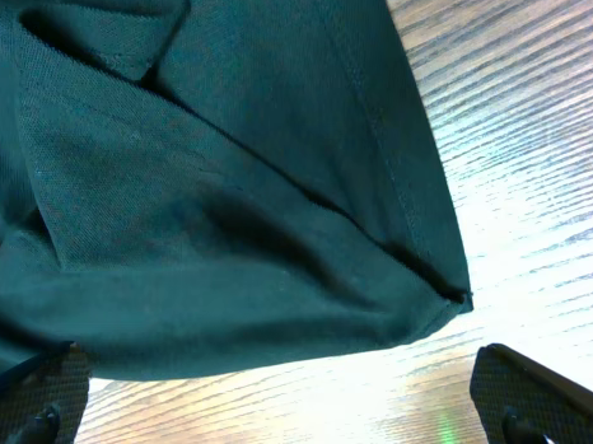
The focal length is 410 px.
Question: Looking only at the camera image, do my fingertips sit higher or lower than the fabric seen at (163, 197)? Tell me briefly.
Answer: In the camera image, the fingertips appear lower than the fabric seen at (163, 197).

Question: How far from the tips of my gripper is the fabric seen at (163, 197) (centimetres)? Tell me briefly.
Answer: 11.1 centimetres in a straight line.

